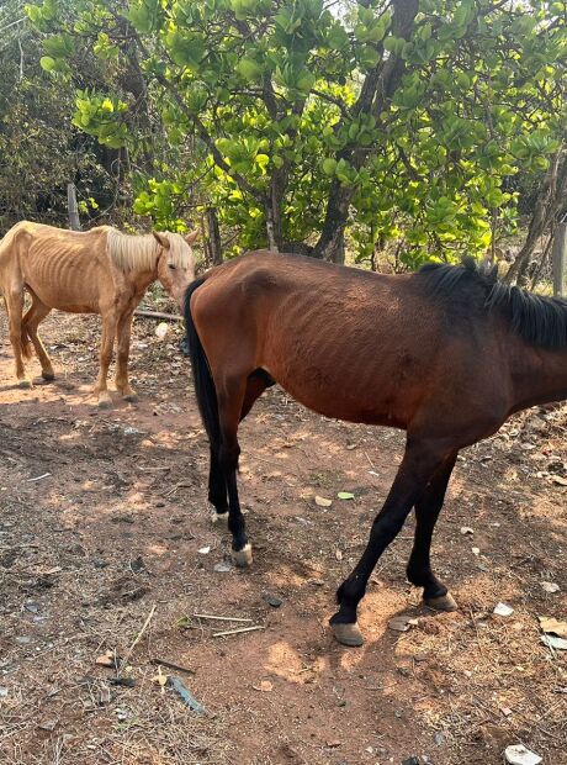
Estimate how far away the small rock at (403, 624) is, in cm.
332.0
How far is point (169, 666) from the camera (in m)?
2.873
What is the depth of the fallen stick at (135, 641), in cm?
298.8
